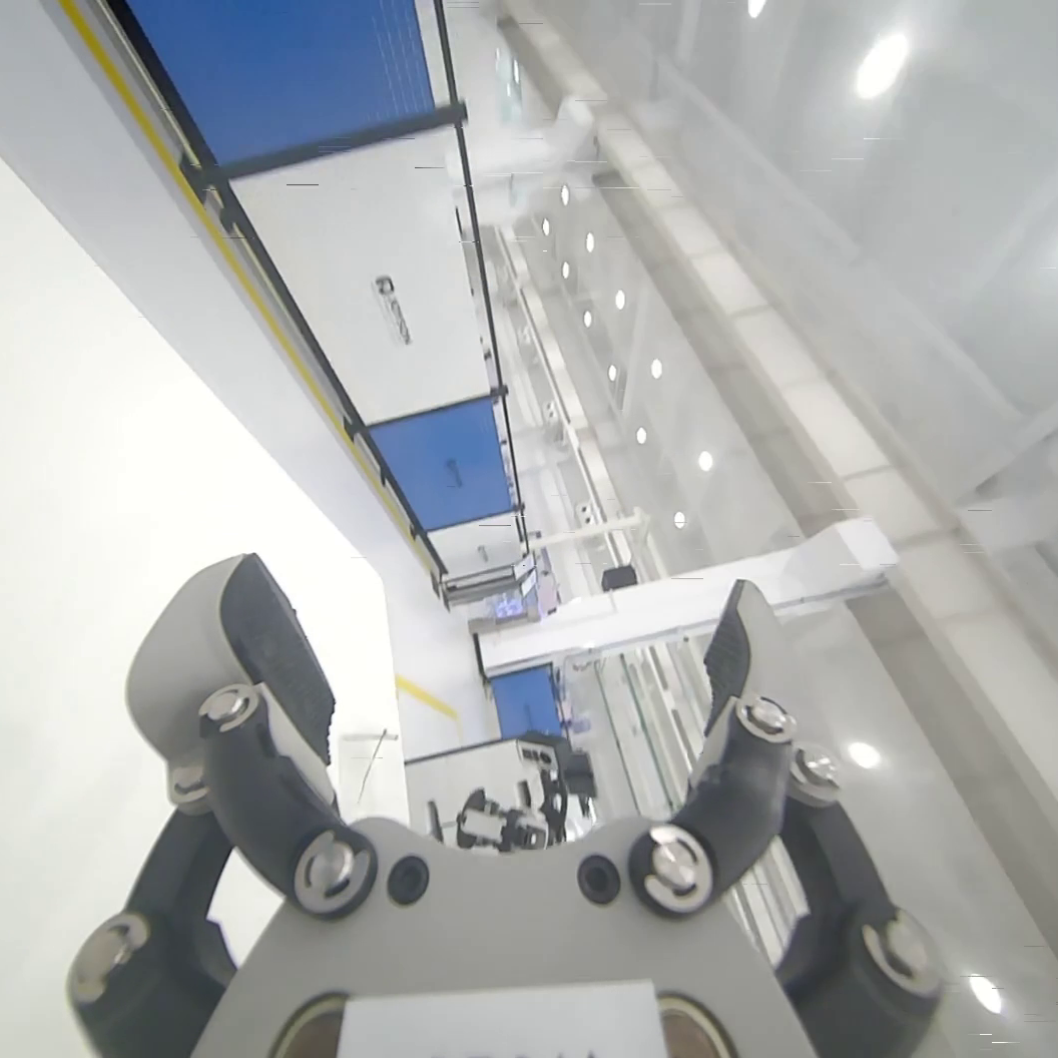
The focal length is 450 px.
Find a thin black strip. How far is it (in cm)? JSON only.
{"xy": [451, 115], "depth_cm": 164.1}
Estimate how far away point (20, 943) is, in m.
0.210
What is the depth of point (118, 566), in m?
0.330
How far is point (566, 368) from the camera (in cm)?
617.2
